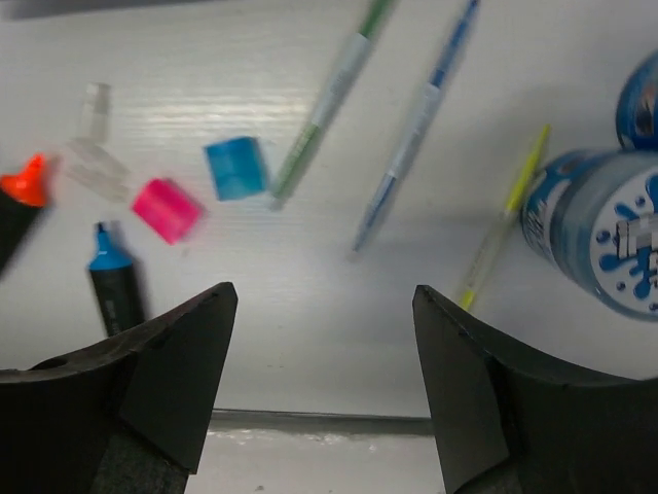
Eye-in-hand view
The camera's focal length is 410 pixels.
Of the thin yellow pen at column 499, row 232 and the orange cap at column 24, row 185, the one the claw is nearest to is the thin yellow pen.
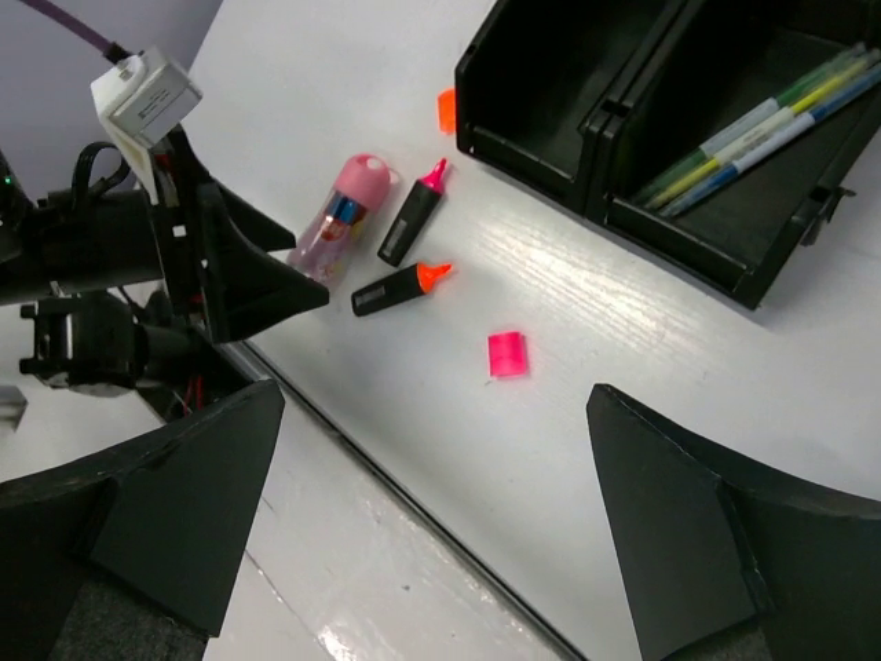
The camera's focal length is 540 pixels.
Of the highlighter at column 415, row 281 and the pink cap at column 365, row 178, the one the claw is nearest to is the highlighter.
